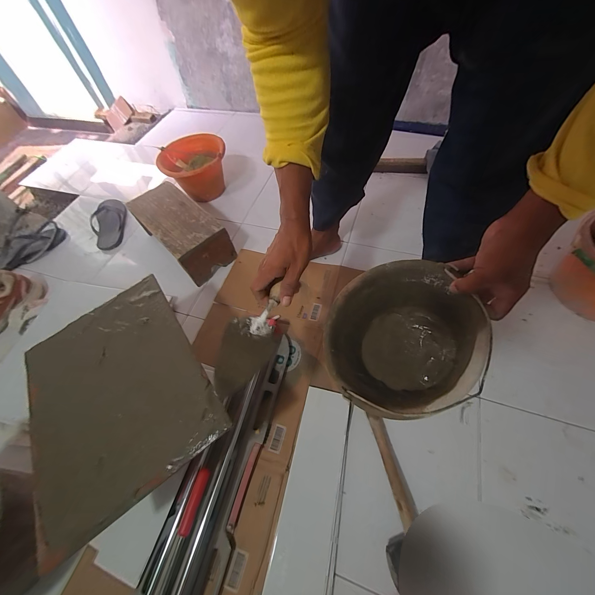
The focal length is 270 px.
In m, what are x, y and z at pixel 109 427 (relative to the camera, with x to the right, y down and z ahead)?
(-0.313, 0.216, 0.445)

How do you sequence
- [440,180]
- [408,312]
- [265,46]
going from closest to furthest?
1. [265,46]
2. [440,180]
3. [408,312]

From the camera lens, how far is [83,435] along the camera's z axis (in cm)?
44.1

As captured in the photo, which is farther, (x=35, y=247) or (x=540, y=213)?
(x=35, y=247)

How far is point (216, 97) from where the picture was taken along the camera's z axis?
146.2cm

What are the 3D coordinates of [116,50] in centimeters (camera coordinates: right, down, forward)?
(-99.4, -135.9, 147.0)

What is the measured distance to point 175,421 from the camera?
430 millimetres

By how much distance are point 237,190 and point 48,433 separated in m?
0.988

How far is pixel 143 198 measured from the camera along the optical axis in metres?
0.894

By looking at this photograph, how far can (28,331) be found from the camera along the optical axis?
816 mm

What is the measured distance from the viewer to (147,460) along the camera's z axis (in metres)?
0.407

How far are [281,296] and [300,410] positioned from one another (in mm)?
339

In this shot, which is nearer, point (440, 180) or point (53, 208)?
point (440, 180)

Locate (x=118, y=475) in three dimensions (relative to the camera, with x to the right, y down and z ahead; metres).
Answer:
(-0.267, 0.266, 0.399)

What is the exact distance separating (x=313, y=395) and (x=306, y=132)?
0.547 metres

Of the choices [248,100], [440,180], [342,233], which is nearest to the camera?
[440,180]

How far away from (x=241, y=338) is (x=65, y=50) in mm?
2227

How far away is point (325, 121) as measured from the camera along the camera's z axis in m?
0.381

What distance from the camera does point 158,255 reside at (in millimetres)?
1048

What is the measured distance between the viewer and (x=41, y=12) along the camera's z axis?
4.624 ft

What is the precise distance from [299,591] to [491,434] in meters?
0.489

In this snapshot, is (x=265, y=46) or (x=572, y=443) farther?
(x=572, y=443)

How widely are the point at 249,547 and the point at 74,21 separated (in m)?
2.366
